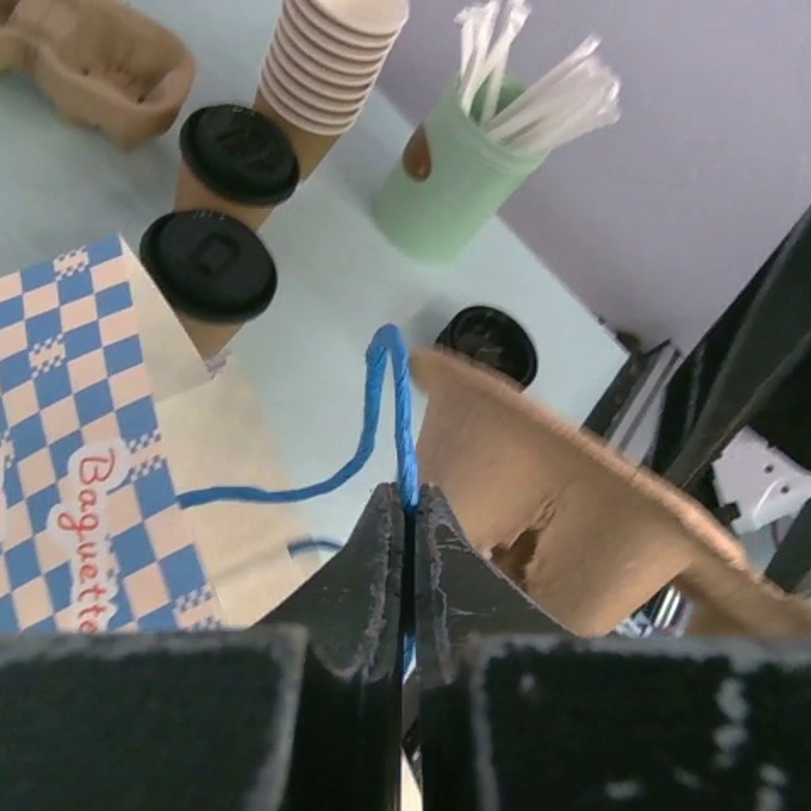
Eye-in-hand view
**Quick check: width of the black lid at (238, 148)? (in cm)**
8.9 cm.

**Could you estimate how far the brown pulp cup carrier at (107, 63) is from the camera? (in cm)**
59.1 cm.

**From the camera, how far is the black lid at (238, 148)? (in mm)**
526 mm.

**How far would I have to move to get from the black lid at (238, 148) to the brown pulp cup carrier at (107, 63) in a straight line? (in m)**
0.168 m.

